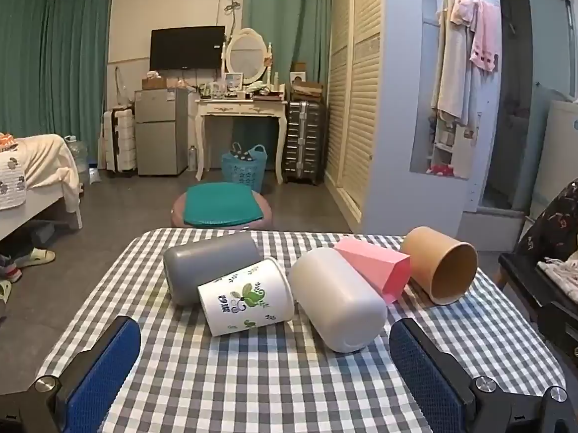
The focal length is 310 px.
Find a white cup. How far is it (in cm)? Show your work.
Position in the image: (251, 297)
Endpoints: (204, 312), (289, 285)
Size in pixels = √((289 - 204)² + (312 - 285)²) = 89 px
True size ≈ 8.3 cm
Depth = focal length · true size / size in pixels = 310 · 8.3 / 89 = 28.9 cm
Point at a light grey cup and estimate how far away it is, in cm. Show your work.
Position in the image: (196, 264)
Endpoints: (166, 279), (261, 256)
Size in pixels = √((261 - 166)² + (279 - 256)²) = 98 px
True size ≈ 10.6 cm
Depth = focal length · true size / size in pixels = 310 · 10.6 / 98 = 33.5 cm
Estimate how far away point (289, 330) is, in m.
0.305
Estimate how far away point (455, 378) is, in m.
0.066
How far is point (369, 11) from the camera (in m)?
1.352
